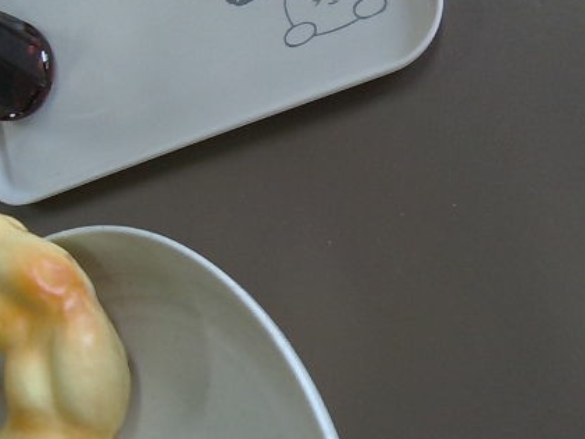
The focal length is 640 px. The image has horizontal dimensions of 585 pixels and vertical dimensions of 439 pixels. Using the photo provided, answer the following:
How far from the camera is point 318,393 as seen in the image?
313mm

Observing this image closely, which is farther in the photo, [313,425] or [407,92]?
[407,92]

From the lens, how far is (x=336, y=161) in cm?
31.5

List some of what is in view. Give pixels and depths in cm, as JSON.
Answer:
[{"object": "donut", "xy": [42, 366], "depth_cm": 19.1}]

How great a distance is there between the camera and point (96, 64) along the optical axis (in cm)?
35.8

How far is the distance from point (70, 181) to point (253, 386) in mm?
219

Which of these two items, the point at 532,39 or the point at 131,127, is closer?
the point at 532,39

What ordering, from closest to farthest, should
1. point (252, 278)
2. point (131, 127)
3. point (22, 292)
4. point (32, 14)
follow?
point (22, 292)
point (252, 278)
point (131, 127)
point (32, 14)

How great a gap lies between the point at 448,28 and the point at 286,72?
80 millimetres

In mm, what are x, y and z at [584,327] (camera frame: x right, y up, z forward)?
(128, -47, 279)

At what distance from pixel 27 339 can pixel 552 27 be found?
251 mm

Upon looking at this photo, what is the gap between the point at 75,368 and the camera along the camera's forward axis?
0.616 ft

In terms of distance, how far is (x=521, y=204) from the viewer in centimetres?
28.9

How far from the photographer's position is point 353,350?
30.9cm

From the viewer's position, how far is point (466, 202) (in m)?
0.30

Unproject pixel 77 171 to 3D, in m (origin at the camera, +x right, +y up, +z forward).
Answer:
(-0.119, 0.026, 0.358)

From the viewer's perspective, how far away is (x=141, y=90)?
348mm

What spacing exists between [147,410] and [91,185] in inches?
7.26
